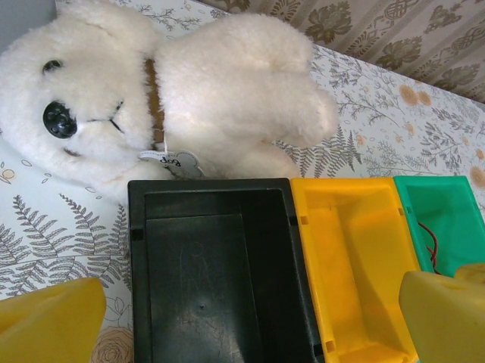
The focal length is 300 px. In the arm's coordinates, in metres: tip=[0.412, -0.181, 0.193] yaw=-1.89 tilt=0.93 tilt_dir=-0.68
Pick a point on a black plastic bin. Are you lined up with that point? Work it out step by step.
Black plastic bin: at (221, 290)
Where the gripper would land if it went straight down: (161, 299)
Gap right in the image ≈ 0.052 m
Gap up in the image ≈ 0.007 m
Image right, in the arm's axes = (cos(yaw), sin(yaw)) = (cos(-1.89), sin(-1.89)) = (-0.314, -0.949)
Image up, in the arm's axes = (-sin(yaw), cos(yaw)) = (0.949, -0.314)
Move = gap right × image right + gap up × image up = 0.052 × (-0.314, -0.949) + 0.007 × (0.949, -0.314) = (-0.010, -0.052) m
New position = tip + move = (0.412, -0.181) + (-0.010, -0.052) = (0.402, -0.233) m
Distance to move = √((-0.010)² + (-0.052)²) = 0.053 m
Lined up (within 0.02 m)? 0.053 ≥ 0.02, so no
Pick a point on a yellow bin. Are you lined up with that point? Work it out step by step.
Yellow bin: at (356, 237)
Where the gripper would land if it went straight down: (161, 299)
Gap right in the image ≈ 0.191 m
Gap up in the image ≈ 0.059 m
Image right, in the arm's axes = (cos(yaw), sin(yaw)) = (cos(-1.89), sin(-1.89)) = (-0.314, -0.949)
Image up, in the arm's axes = (-sin(yaw), cos(yaw)) = (0.949, -0.314)
Move = gap right × image right + gap up × image up = 0.191 × (-0.314, -0.949) + 0.059 × (0.949, -0.314) = (-0.004, -0.200) m
New position = tip + move = (0.412, -0.181) + (-0.004, -0.200) = (0.408, -0.381) m
Distance to move = √((-0.004)² + (-0.200)²) = 0.200 m
Lined up (within 0.02 m)? 0.200 ≥ 0.02, so no
